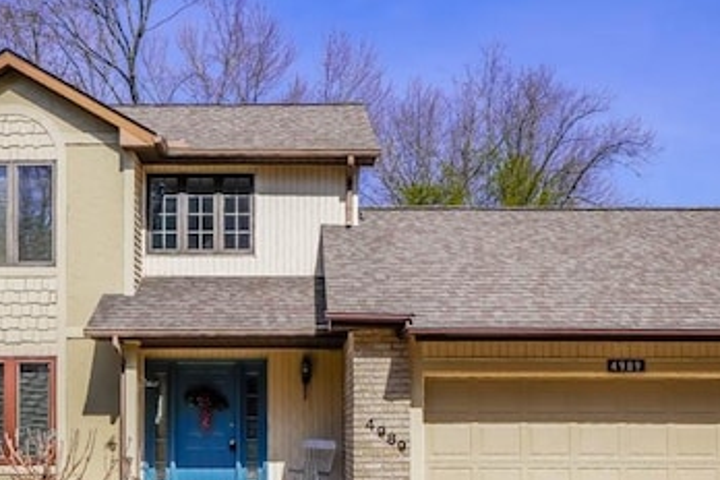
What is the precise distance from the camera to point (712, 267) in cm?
1230

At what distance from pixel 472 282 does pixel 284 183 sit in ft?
12.4

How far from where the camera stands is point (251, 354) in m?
12.7

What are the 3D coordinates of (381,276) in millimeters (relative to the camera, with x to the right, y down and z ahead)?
(282, 488, 11554)

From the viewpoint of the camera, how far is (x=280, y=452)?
12629mm

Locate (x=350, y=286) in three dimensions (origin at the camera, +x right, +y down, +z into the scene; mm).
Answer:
(-125, 602, 11099)

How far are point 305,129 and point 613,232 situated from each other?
205 inches

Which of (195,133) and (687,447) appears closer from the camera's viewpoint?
(687,447)

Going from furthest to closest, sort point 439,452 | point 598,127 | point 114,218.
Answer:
point 598,127, point 114,218, point 439,452

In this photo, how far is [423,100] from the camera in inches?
1168

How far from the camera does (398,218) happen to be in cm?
1416

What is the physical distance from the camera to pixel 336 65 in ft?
96.7

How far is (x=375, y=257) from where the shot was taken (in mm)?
12306

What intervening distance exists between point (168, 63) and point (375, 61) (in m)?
7.00

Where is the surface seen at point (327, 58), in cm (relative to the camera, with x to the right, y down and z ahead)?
(-110, -602, 2948)

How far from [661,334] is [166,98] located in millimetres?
19494

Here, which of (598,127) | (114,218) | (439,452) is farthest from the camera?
(598,127)

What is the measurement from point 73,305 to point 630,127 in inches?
902

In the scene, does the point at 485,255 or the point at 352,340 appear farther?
the point at 485,255

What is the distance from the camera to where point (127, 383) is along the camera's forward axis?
11.8m

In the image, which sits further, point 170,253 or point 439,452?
point 170,253

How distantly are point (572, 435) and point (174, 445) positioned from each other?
225 inches

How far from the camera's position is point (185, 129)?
14.5m
